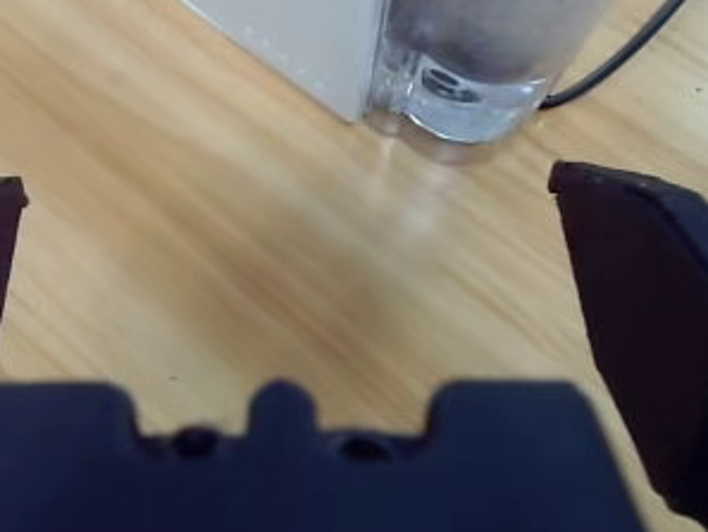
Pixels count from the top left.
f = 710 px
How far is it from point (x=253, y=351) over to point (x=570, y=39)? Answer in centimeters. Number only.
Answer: 18.8
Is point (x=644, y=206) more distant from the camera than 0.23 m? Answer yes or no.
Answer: no
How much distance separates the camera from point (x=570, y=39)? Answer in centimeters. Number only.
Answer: 26.2
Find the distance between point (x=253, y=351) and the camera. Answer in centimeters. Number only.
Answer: 32.9
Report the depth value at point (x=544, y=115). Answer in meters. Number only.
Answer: 0.372
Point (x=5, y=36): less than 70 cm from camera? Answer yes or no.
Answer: yes
